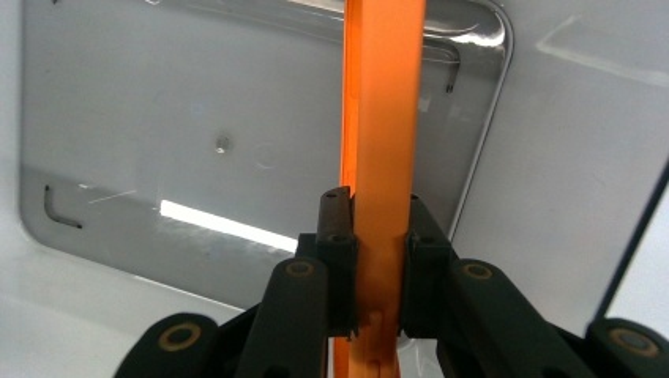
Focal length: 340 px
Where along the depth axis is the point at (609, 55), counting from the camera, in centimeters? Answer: roughly 13.0 centimeters
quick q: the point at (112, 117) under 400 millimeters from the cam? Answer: yep
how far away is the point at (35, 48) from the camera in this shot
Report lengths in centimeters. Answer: roughly 16.7 centimeters
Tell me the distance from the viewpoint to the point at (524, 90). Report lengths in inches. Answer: roughly 5.4 inches
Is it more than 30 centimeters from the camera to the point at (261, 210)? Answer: nope
